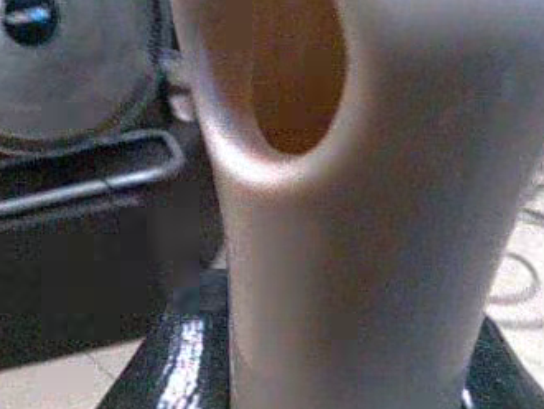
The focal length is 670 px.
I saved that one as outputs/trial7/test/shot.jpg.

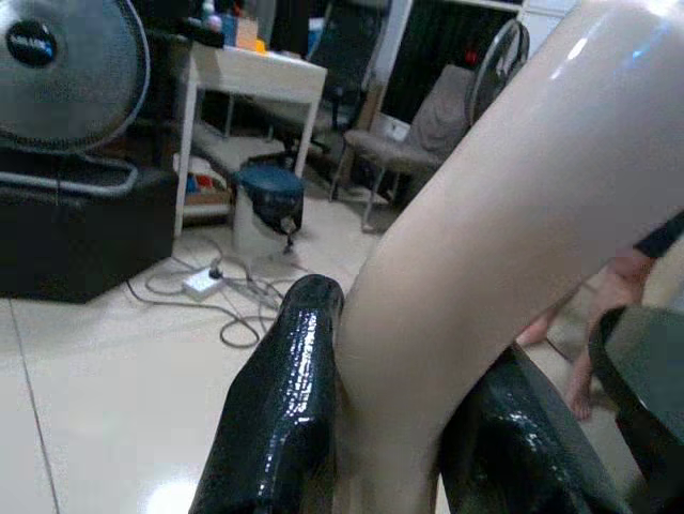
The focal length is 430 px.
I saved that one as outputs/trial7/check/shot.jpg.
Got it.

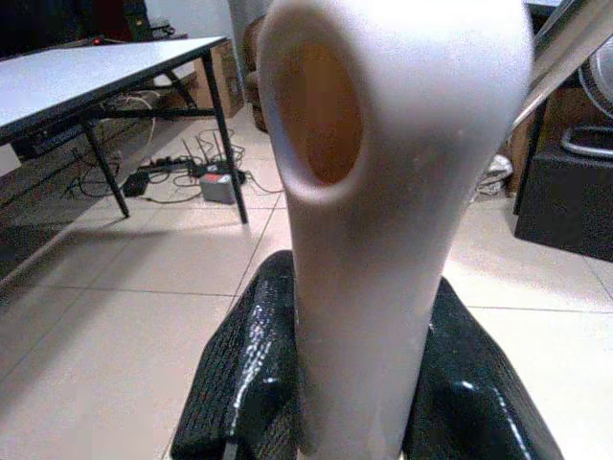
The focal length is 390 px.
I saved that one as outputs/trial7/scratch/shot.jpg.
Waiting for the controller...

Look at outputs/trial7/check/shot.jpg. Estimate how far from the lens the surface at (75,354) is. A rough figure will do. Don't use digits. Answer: ninety-two centimetres
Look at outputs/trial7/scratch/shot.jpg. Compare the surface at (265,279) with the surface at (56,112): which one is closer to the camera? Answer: the surface at (265,279)
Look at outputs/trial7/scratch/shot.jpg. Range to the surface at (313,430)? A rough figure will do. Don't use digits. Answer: seven centimetres
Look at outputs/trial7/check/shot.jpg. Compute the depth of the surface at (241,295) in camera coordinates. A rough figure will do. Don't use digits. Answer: one hundred twenty-three centimetres
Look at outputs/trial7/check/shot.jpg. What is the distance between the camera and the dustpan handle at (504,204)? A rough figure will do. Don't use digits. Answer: six centimetres
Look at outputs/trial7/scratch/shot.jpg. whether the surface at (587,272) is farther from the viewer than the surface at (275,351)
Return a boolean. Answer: true
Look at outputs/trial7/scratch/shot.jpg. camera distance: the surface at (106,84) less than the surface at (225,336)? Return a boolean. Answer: false
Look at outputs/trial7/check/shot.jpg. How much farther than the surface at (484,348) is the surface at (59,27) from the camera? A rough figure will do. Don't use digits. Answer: eighty-one centimetres
